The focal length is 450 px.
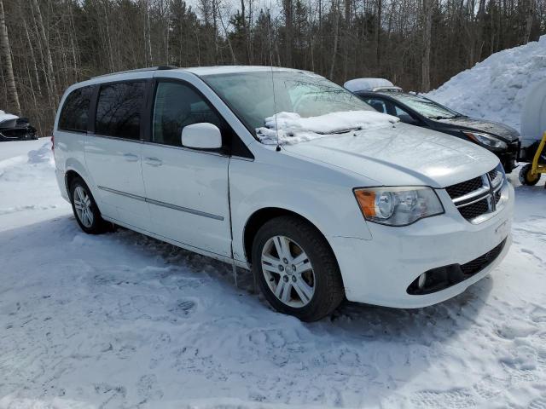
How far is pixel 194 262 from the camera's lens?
4.32 m

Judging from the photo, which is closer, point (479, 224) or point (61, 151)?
point (479, 224)

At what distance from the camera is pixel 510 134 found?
22.8ft

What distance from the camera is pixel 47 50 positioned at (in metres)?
20.7

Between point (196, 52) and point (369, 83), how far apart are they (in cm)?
3049

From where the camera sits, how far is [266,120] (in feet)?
11.0

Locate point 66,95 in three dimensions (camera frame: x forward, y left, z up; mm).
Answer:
(5543, 2541, 1352)

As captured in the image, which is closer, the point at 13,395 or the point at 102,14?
the point at 13,395

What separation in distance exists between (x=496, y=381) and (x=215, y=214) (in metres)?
2.14

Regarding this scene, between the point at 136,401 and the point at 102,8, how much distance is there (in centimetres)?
3317

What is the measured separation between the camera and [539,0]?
28.9 meters

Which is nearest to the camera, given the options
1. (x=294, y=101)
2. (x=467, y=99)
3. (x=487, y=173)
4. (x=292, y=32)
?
(x=487, y=173)

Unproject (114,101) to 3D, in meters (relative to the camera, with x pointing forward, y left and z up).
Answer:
(4.58, 1.61, 1.05)

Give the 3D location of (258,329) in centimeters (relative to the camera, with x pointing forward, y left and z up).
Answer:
(304, 10, -85)

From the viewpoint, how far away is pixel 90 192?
511 cm

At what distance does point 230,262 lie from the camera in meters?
3.54

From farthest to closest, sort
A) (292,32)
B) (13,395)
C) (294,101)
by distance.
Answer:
(292,32) → (294,101) → (13,395)

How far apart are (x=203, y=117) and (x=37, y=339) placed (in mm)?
2001

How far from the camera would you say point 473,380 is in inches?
96.7

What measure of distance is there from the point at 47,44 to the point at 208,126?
21.4 meters

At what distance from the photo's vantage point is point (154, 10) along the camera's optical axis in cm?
2806

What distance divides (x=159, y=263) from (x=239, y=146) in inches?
66.6

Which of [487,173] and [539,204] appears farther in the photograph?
[539,204]
